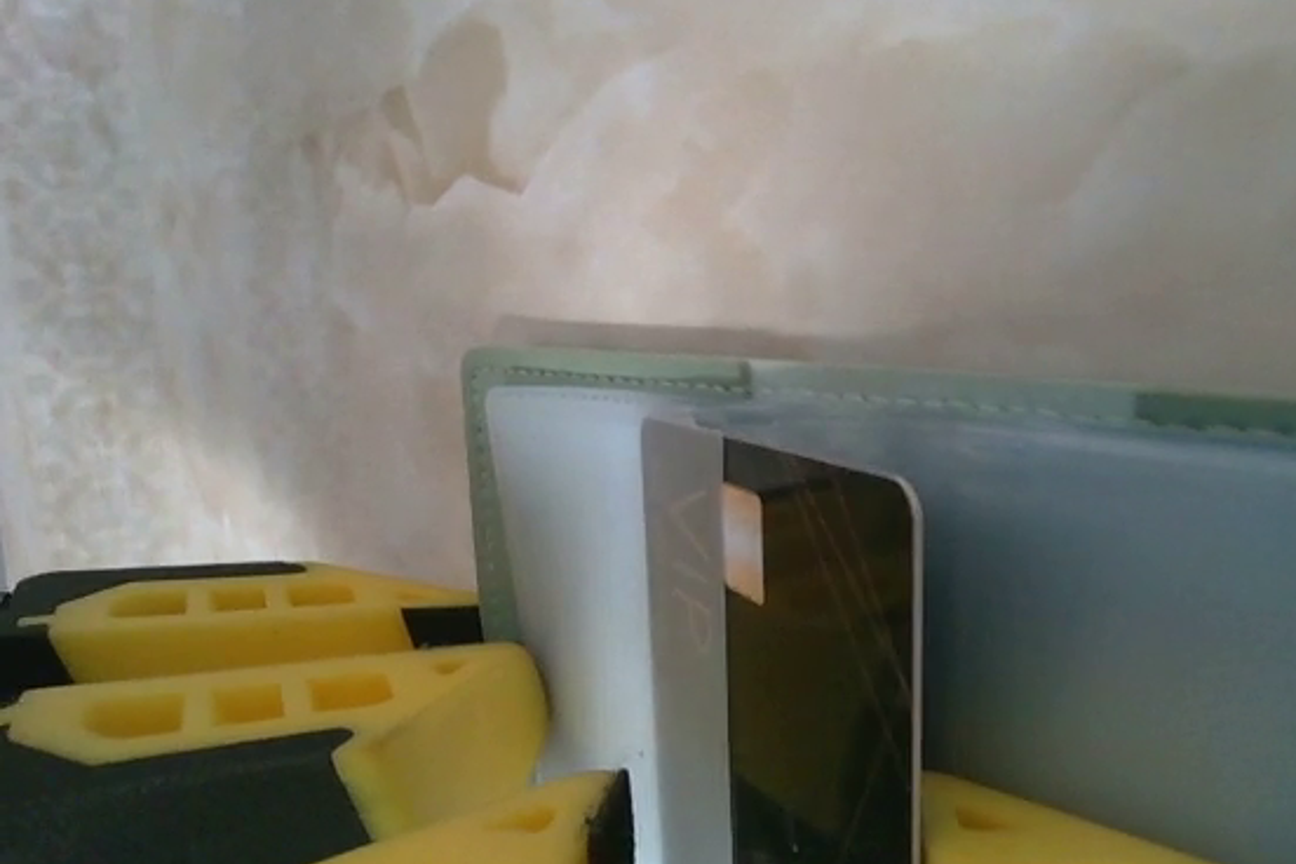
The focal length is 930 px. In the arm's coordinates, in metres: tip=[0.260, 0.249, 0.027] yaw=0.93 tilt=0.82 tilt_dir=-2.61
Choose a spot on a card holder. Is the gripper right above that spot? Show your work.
Card holder: at (1217, 611)
Spot straight below the gripper: (777, 806)
Error right in the picture ≈ 0.037 m
Error up in the picture ≈ 0.027 m
Picture right, in the arm's axes = (cos(yaw), sin(yaw)) = (cos(0.93), sin(0.93)) = (0.598, 0.802)
Picture up, in the arm's axes = (-sin(yaw), cos(yaw)) = (-0.802, 0.598)
Move = error right * picture right + error up * picture up = 0.037 * (0.598, 0.802) + 0.027 * (-0.802, 0.598) = (0.000, 0.046) m
New position = tip + move = (0.260, 0.249) + (0.000, 0.046) = (0.260, 0.295) m
Distance to move = sqrt(0.000^2 + 0.046^2) = 0.046 m
Lined up (within 0.02 m)? 0.046 >= 0.02, so no
